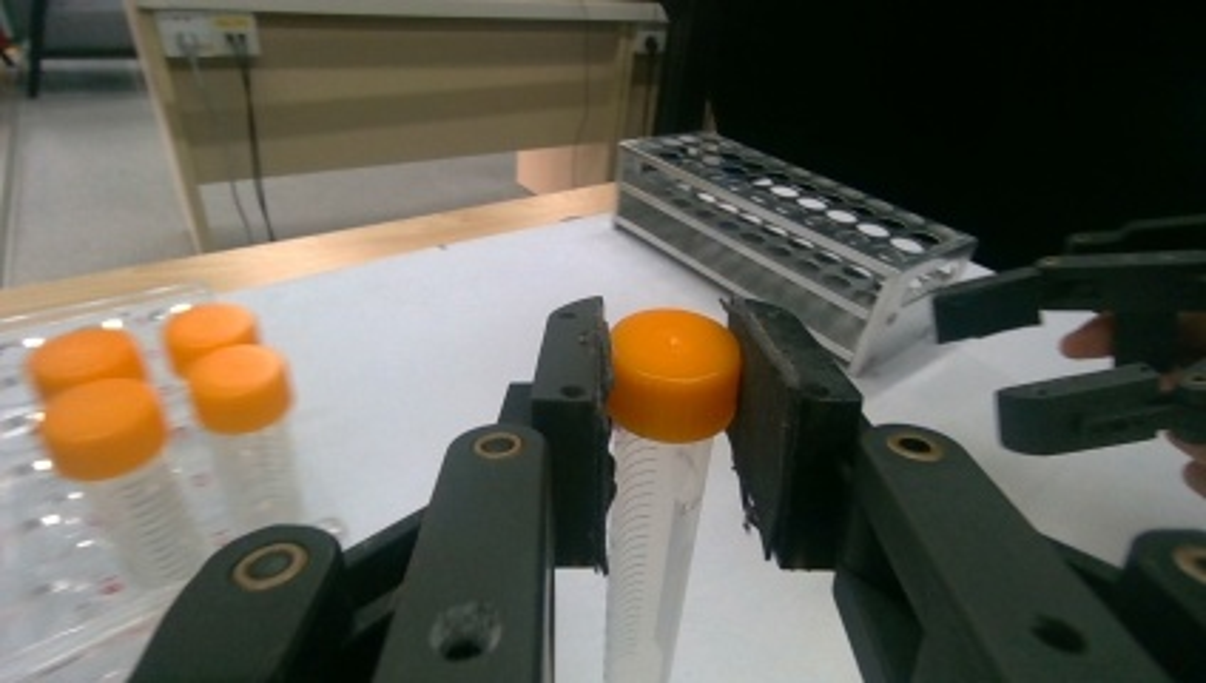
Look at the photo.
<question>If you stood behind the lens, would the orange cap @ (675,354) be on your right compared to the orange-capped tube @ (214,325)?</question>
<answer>yes</answer>
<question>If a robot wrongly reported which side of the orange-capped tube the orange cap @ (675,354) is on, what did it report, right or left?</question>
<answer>left</answer>
